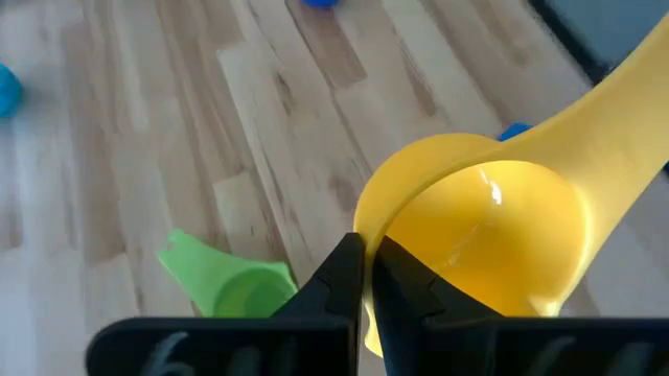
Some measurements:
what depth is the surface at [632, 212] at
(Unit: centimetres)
27.4 cm
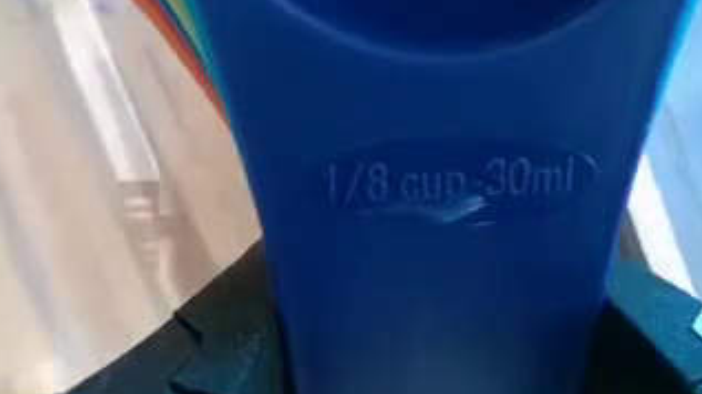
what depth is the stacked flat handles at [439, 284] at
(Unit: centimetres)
7.4 cm
